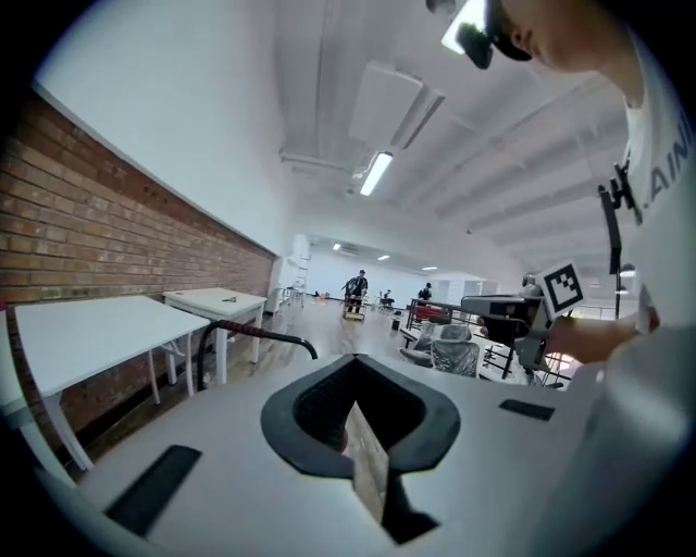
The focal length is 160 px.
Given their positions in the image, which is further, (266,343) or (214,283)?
(266,343)

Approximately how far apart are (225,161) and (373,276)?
5218 mm

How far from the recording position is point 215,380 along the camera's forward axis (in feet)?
3.590

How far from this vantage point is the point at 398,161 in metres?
2.651

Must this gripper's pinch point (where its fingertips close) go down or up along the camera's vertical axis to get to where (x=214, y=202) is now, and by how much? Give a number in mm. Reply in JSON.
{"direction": "up", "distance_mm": 662}

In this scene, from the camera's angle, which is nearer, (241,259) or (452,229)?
(241,259)

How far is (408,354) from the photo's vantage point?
2.135m

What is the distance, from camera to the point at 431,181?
9.690 ft

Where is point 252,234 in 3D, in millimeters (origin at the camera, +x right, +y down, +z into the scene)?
(-1289, -554, 1965)

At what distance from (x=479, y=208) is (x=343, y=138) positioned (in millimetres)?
3647

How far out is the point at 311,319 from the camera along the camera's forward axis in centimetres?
417.6

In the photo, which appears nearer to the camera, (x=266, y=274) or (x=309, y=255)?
(x=266, y=274)

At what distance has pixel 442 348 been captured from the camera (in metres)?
1.463

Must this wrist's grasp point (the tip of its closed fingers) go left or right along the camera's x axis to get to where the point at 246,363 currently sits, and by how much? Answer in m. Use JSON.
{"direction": "left", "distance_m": 1.161}

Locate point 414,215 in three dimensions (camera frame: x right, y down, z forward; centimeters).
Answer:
(182.3, -170.8, 434.2)

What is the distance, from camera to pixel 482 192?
2812mm

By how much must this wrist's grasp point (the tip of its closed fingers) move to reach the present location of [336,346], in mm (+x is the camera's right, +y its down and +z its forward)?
(-244, 1154, 2586)

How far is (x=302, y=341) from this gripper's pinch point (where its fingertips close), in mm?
583

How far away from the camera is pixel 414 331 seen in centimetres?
432.3

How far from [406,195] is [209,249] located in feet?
13.229

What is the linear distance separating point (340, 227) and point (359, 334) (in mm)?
2605

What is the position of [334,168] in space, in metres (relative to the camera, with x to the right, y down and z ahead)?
(-0.248, -1.689, 2.299)

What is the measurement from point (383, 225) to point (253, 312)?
3.662 metres

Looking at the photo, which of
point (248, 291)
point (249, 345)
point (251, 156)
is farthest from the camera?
point (248, 291)

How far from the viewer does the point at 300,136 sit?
2.052 meters

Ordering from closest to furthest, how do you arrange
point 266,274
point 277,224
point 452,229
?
point 277,224
point 266,274
point 452,229

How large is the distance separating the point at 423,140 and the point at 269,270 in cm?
385.4
